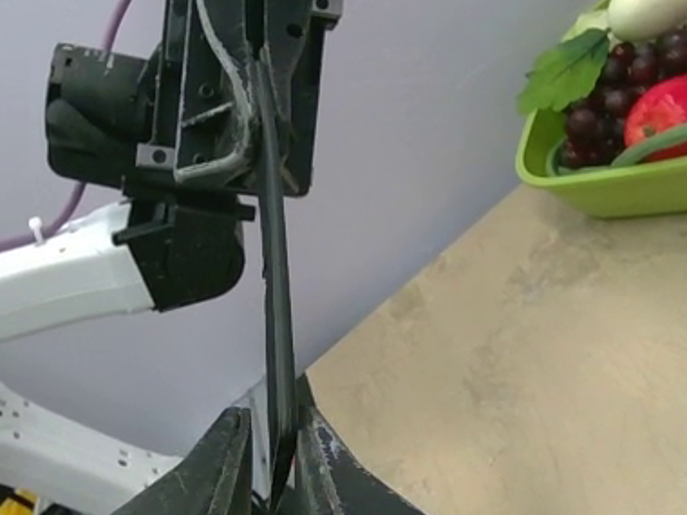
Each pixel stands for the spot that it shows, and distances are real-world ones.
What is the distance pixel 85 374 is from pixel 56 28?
1.324 ft

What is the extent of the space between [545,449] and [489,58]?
1.340 feet

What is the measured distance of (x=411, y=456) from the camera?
652 millimetres

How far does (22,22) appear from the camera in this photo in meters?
0.648

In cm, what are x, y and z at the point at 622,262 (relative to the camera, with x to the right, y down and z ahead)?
(23.9, 0.6, 63.8)

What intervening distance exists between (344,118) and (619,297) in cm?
32.5

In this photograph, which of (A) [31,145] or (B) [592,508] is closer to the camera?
(B) [592,508]

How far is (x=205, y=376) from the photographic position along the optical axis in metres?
0.878

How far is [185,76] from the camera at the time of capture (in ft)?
0.992

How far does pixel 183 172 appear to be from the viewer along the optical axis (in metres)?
0.289

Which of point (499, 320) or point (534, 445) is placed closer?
point (534, 445)

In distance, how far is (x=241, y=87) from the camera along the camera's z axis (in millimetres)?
256

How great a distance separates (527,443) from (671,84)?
29.6 cm

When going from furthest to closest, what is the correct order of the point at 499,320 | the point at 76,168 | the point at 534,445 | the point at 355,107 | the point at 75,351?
the point at 75,351 > the point at 355,107 > the point at 499,320 > the point at 534,445 > the point at 76,168

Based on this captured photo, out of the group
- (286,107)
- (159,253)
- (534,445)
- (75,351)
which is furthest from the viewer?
(75,351)

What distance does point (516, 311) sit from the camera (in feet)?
2.250

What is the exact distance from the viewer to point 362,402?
750mm

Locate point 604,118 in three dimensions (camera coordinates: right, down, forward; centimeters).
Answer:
(21.6, -11.4, 62.7)

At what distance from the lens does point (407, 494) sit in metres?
0.623

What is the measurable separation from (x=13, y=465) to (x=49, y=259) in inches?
7.01

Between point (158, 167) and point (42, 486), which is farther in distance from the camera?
point (42, 486)

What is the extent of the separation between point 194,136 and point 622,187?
42.1 centimetres

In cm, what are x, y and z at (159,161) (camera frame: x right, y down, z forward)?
(-8.1, -4.2, 31.3)
